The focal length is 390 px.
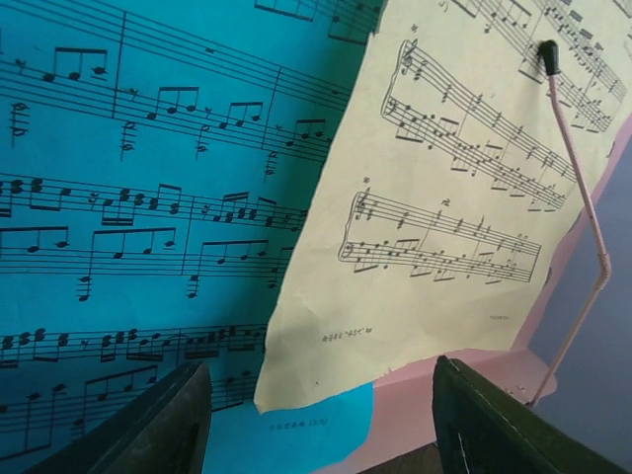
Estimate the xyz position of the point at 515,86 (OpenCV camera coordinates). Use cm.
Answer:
(8.1, -6.4, 15.9)

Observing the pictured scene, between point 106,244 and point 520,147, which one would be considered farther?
point 520,147

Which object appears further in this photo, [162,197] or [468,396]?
[162,197]

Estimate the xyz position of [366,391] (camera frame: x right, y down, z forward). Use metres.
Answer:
(0.018, 0.060, 0.152)

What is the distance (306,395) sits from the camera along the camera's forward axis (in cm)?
12.6

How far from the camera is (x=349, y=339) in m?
0.140

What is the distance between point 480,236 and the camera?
187 millimetres

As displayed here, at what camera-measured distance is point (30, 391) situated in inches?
3.76

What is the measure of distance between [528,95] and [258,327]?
149mm

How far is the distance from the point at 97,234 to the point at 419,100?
0.339ft

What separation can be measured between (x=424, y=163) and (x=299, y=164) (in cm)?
5.0

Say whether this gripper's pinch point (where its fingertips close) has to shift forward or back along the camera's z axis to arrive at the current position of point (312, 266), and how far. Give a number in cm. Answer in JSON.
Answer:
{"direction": "forward", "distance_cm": 2.3}

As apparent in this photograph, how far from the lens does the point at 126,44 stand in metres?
0.084

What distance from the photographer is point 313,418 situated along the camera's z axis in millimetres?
140

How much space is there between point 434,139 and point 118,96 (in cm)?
10.2

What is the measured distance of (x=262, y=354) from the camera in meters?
0.129

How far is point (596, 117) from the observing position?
0.206 m

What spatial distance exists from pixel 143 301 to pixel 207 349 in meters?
0.026

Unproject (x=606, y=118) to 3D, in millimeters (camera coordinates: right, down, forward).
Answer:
(159, -67, 212)

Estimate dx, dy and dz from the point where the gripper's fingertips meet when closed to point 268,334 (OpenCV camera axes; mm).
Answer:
(-16, -8, 16)

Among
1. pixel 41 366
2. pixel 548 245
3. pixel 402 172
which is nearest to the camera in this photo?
pixel 41 366

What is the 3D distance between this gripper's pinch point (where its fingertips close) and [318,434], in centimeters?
6.0

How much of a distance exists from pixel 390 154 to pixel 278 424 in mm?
100

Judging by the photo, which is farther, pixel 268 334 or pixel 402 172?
pixel 402 172

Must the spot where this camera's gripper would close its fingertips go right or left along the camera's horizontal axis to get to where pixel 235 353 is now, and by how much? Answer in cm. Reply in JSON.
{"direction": "left", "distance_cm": 2.8}

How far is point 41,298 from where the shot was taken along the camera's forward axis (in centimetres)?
9.2

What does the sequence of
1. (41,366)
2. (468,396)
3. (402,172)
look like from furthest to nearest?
(402,172), (41,366), (468,396)
